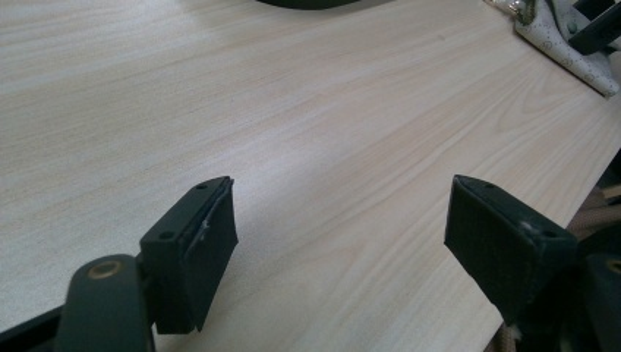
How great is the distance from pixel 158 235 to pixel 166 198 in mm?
65

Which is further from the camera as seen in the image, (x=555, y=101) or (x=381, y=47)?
(x=555, y=101)

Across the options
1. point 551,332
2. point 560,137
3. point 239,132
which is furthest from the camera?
point 560,137

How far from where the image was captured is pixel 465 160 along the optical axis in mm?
191

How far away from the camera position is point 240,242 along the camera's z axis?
12.9 centimetres

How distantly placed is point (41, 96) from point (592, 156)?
340mm

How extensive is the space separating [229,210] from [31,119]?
93 mm

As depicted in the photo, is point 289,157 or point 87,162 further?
point 289,157

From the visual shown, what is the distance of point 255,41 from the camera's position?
17.5 centimetres

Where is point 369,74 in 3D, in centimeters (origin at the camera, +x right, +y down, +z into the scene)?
(3.6, -6.3, 19.5)

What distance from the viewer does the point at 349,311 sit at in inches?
5.17

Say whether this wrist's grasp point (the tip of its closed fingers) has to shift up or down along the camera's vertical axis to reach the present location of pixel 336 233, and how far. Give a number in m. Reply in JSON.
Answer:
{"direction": "down", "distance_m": 0.019}

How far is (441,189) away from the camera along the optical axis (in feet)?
0.575

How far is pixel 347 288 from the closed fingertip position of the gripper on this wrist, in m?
0.046

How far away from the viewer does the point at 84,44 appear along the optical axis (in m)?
0.141

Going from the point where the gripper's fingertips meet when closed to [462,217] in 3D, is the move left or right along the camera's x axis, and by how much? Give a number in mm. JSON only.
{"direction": "right", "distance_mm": 34}

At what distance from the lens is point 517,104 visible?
235mm

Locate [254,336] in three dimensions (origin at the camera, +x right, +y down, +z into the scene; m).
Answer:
(-0.021, 0.059, 0.116)

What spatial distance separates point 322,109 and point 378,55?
0.218ft

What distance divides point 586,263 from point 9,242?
0.525ft

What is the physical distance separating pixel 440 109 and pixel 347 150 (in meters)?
0.080

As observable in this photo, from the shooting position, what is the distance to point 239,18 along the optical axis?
17.8 cm

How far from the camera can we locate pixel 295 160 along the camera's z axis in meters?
0.153

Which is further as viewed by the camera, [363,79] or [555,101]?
[555,101]

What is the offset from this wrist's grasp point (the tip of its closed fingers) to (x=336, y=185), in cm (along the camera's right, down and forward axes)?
(0.3, -0.3, 4.1)

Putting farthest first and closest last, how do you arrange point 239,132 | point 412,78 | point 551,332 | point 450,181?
point 412,78 > point 450,181 > point 239,132 > point 551,332

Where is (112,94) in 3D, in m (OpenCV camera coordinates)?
(-0.086, -0.035, 0.136)
